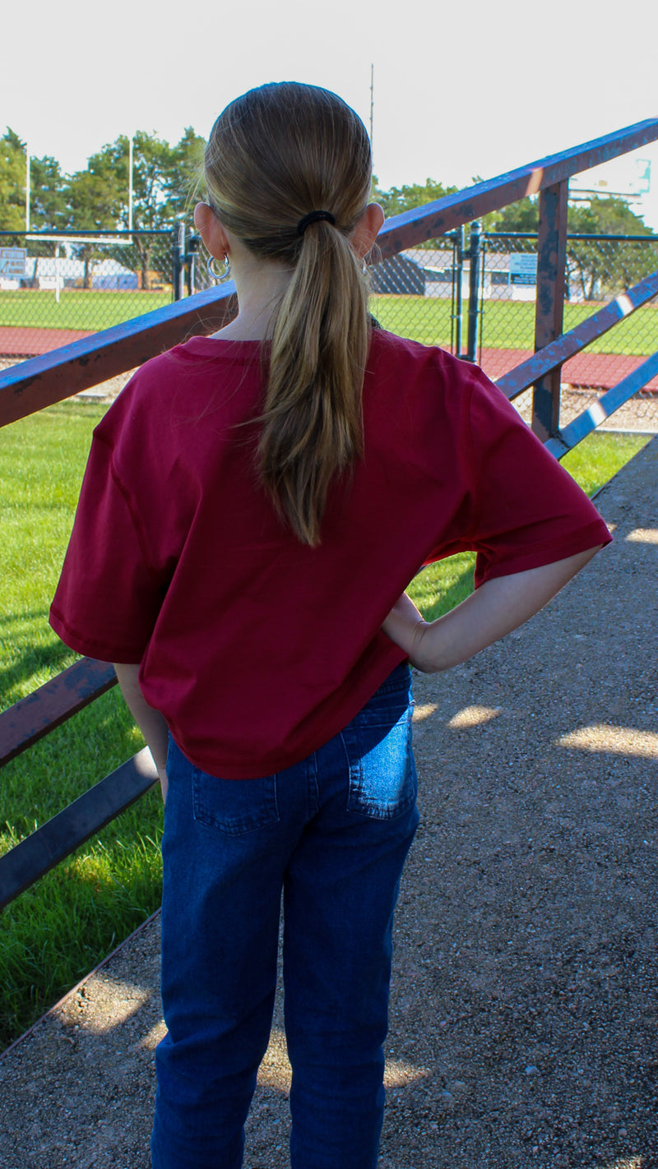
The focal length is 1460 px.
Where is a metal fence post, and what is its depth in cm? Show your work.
Location: (549, 303)
Edge pixels: (544, 441), (555, 183)
Apparent size = sqrt((555 - 544)^2 + (441 - 183)^2) = 258 px
Actual size ≈ 55.0 cm
Distance = focal length * actual size / apparent size = 1460 * 55.0 / 258 = 311.2 cm
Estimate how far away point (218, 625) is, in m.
1.515
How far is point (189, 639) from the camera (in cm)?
152.6
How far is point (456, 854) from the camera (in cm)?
245.9
